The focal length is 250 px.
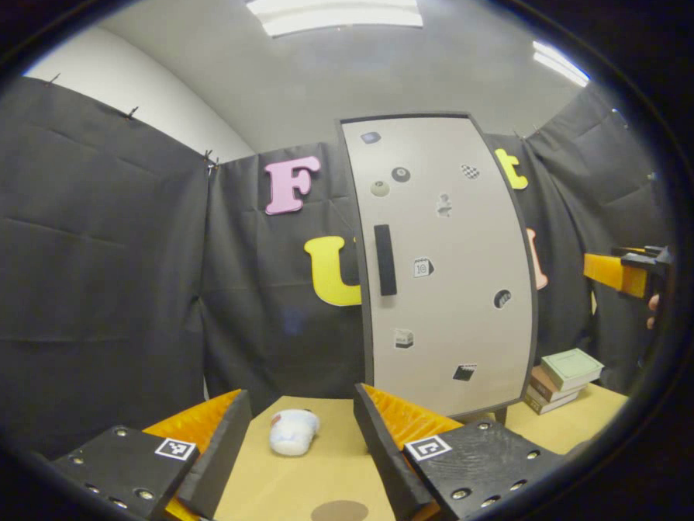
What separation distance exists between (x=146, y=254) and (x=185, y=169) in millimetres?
643

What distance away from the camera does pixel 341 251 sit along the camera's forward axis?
3.484 ft

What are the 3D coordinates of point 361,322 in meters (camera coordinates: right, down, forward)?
(0.067, 0.291, 1.001)

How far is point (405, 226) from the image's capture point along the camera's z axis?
0.514 m

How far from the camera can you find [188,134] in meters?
1.553

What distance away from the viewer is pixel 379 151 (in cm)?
56.7

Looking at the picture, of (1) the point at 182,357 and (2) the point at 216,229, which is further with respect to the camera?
(2) the point at 216,229

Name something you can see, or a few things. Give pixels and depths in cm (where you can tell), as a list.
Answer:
- tall grey cabinet (442,269): 48.7 cm
- table (303,487)
- black vertical handle (384,258): 48.4 cm
- round brown coaster (339,513)

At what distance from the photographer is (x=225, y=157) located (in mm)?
2103

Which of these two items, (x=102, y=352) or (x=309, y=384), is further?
(x=309, y=384)

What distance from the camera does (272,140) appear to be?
275.0 centimetres

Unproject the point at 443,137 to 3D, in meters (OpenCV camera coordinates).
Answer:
(0.274, -0.363, 0.553)

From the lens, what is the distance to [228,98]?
1888 mm

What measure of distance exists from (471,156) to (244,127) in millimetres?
2868

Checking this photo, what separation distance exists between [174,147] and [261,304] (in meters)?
1.106

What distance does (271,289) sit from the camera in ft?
3.456

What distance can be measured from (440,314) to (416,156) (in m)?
0.414

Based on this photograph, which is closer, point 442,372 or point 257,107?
point 442,372
